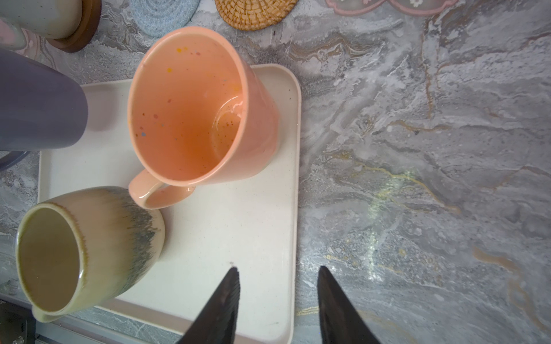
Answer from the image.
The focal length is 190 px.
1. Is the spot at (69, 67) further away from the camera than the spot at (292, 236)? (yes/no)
yes
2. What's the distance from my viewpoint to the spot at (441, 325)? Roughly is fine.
about 16 cm
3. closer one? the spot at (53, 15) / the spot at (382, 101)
the spot at (382, 101)
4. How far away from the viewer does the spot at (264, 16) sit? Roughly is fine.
about 20 cm
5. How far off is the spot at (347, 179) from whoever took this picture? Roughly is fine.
about 18 cm
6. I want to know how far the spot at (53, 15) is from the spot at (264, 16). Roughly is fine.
about 28 cm
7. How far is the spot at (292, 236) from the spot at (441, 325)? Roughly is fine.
about 14 cm
